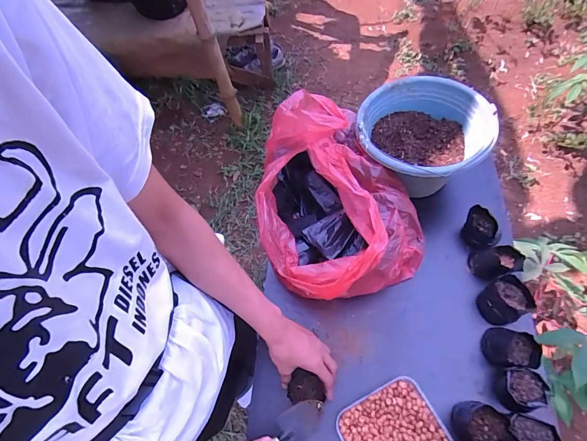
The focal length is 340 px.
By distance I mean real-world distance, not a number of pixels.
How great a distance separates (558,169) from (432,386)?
163.4 cm

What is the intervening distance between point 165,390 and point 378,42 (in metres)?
2.314

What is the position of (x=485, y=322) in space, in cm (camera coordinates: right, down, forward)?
(36.6, 19.5, 64.9)

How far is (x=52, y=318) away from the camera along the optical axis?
241 mm

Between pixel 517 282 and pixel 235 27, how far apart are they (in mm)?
1547

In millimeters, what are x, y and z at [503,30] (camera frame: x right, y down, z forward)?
(1376, -1246, 2231)

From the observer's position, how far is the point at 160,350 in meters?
0.352

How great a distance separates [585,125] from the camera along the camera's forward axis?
1838 mm

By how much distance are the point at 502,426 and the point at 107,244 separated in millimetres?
584

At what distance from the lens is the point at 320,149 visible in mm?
659

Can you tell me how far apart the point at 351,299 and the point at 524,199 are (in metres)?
1.356

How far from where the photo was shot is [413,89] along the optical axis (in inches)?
28.90

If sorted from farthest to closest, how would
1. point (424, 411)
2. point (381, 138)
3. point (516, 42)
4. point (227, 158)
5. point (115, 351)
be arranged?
1. point (516, 42)
2. point (227, 158)
3. point (381, 138)
4. point (424, 411)
5. point (115, 351)

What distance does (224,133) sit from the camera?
5.900ft

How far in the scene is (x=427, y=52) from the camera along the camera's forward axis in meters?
2.140

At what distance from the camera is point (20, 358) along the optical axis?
0.748ft

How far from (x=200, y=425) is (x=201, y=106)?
5.629 ft

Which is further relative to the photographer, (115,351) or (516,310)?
(516,310)

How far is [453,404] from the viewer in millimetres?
574

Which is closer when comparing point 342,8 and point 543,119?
point 543,119

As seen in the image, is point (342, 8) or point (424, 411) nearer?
point (424, 411)

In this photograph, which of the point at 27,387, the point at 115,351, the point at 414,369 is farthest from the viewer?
the point at 414,369

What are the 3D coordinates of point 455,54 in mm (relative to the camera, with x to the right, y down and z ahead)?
(993, -1015, 2078)
